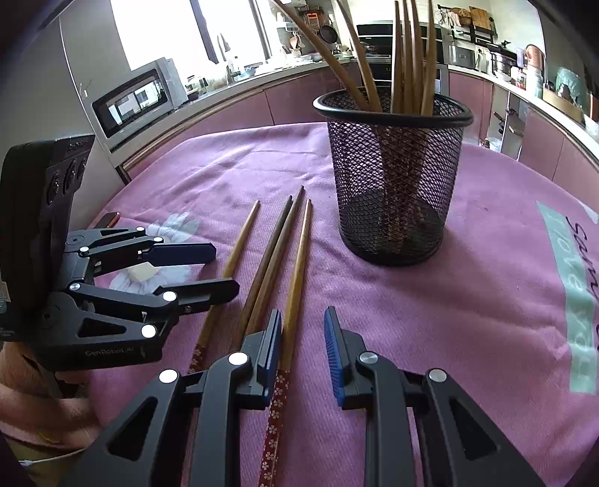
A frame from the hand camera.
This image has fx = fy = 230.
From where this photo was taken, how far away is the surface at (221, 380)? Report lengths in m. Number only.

0.065

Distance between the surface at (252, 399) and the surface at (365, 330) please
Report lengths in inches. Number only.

2.9

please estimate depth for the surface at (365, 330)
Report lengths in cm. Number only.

11.8

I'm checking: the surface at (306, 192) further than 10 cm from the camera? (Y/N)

Y

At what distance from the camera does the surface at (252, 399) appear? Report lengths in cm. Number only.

6.4

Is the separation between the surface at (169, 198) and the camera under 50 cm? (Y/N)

Y

